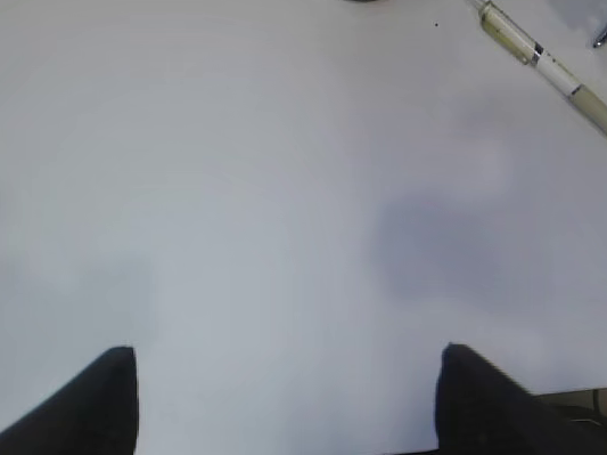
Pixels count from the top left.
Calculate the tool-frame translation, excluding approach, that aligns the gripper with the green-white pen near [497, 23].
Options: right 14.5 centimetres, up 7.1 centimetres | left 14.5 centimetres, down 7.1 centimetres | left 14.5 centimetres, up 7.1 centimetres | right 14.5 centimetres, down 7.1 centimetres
right 14.5 centimetres, up 7.1 centimetres
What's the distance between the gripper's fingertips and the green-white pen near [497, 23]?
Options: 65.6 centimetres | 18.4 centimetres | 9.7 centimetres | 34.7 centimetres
34.7 centimetres
